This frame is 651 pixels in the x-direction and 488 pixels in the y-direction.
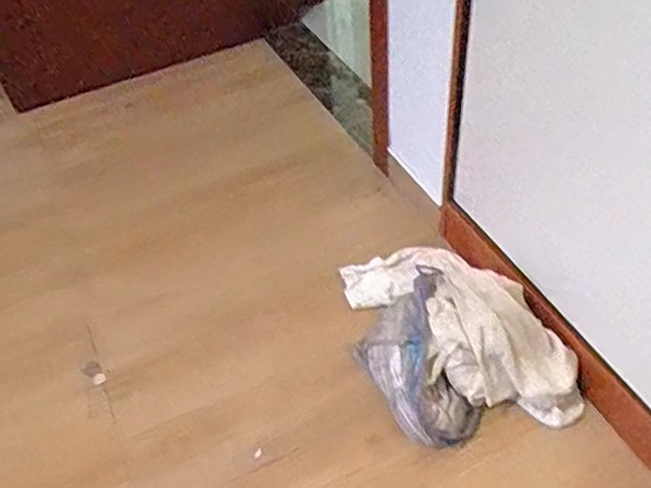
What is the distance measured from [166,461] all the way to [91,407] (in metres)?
0.199

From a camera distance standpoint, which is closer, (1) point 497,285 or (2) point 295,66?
(1) point 497,285

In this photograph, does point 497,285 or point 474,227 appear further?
point 474,227

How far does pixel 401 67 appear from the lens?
1.411 m

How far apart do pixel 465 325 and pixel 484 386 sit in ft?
0.392

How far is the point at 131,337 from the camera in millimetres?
1394

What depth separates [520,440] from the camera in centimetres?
115.9

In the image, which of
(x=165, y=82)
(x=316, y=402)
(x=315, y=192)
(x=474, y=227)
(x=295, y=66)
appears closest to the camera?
(x=316, y=402)

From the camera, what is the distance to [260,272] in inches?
62.14

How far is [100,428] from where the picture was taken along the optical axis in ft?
3.938

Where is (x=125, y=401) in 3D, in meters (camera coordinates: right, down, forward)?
(-0.400, 0.315, 1.248)

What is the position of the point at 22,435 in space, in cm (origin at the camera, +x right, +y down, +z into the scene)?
(-57.4, 36.2, 117.7)

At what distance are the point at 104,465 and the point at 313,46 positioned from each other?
1689mm

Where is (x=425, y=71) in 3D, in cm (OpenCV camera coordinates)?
(22.3, -38.3, 139.8)

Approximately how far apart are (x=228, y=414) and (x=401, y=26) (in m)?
0.882

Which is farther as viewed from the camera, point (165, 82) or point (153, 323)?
point (165, 82)

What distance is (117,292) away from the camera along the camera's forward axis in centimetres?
147.3

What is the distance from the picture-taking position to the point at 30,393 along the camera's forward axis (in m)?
1.244

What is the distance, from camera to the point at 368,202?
1641 mm

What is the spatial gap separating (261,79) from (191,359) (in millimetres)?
994

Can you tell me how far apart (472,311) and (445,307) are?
1.94 inches

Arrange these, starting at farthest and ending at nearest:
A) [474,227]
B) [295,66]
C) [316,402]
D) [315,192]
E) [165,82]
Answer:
[295,66] → [165,82] → [315,192] → [474,227] → [316,402]

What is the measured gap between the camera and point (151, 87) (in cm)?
196.5
